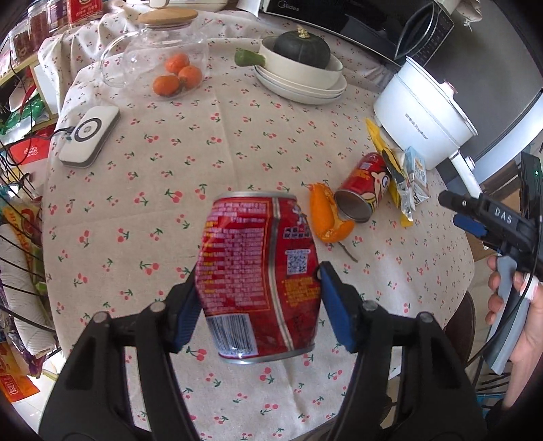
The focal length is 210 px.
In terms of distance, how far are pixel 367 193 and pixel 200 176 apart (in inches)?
7.09

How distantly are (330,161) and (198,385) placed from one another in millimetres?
309

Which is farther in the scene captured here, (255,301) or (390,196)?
(390,196)

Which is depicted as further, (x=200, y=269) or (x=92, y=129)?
(x=92, y=129)

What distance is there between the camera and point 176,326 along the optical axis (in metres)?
0.065

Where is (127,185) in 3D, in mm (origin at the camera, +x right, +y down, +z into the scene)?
(-141, -29, 183)

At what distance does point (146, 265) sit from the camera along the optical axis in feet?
0.528

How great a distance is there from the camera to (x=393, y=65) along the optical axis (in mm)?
398

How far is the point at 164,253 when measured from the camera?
170mm

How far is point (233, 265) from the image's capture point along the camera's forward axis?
3.47 inches

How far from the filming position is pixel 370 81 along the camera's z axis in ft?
1.420

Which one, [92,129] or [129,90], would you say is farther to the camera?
[129,90]

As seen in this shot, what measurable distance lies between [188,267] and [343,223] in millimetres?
154

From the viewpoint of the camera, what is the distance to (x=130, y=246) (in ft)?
0.534

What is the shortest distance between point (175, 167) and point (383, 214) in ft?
0.888

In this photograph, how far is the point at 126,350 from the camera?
0.122 meters

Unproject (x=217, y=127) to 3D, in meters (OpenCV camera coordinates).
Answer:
(-0.058, -0.109, 0.246)
